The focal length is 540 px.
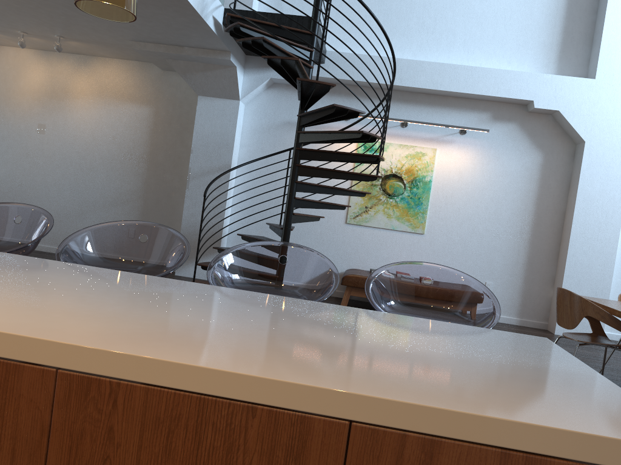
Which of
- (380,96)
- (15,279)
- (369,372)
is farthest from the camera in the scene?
(380,96)

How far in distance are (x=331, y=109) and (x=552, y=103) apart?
133 inches

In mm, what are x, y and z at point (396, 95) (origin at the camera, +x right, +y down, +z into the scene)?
(1196, -1914, 7495)

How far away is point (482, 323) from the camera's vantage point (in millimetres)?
2070

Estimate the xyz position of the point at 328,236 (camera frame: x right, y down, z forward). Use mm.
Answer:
(254, 56, 7648)

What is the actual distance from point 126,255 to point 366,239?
542cm

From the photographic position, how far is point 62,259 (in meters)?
2.13

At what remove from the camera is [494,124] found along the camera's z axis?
24.1ft

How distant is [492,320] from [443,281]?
13.6 inches

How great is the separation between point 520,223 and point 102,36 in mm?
6016

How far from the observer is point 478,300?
86.4 inches

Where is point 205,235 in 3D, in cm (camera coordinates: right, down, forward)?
(-147, 5, 753)

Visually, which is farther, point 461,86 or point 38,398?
point 461,86

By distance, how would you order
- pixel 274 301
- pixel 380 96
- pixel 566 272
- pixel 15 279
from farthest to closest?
pixel 380 96 > pixel 566 272 > pixel 274 301 > pixel 15 279

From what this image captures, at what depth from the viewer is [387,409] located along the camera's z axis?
3.12 ft

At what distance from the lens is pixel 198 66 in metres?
7.14

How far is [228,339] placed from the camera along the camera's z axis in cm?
120

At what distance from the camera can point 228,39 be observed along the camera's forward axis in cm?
655

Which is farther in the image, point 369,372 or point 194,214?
point 194,214

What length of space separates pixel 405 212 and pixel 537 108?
217 centimetres

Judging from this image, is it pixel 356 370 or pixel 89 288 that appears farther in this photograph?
pixel 89 288

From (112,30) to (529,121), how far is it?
5509mm

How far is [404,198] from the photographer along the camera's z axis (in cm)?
751
